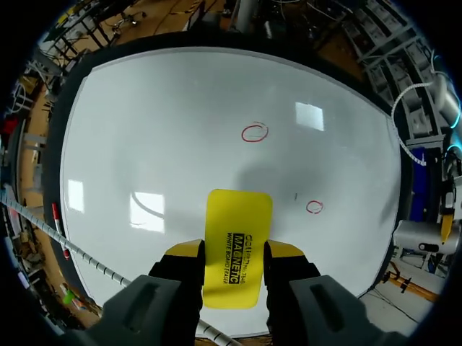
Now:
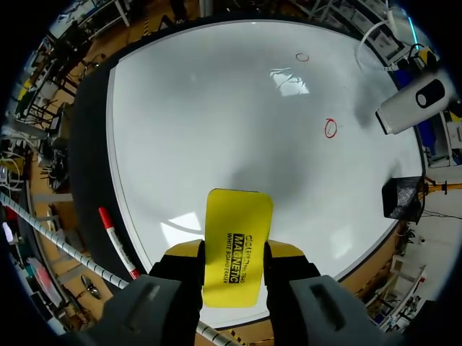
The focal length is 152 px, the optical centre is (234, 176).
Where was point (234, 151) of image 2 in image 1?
[118, 225]
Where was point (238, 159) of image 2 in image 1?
[119, 232]
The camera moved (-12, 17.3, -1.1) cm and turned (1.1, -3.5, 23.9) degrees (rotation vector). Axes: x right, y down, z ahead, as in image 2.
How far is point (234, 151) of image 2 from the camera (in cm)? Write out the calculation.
Match in image 1: (118, 225)
Lens distortion: too large to triangulate
Depth by eye ≈ 19.0 cm
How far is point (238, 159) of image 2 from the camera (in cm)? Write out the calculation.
Match in image 1: (119, 232)
Lens distortion: too large to triangulate
Depth by eye ≈ 19.0 cm
